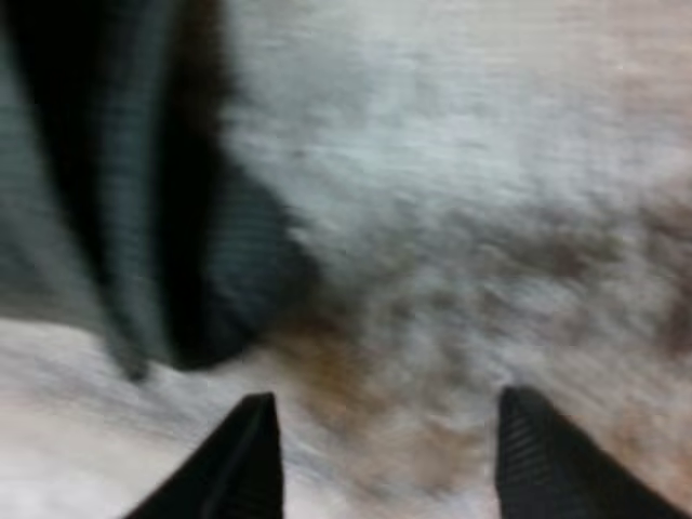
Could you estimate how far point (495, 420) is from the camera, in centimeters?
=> Approx. 13.1 centimeters.
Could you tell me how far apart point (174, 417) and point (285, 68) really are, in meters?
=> Approx. 0.091 meters.
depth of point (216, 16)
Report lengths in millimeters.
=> Approx. 126 millimeters.
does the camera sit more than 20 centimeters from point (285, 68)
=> No.
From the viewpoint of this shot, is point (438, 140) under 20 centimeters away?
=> Yes.
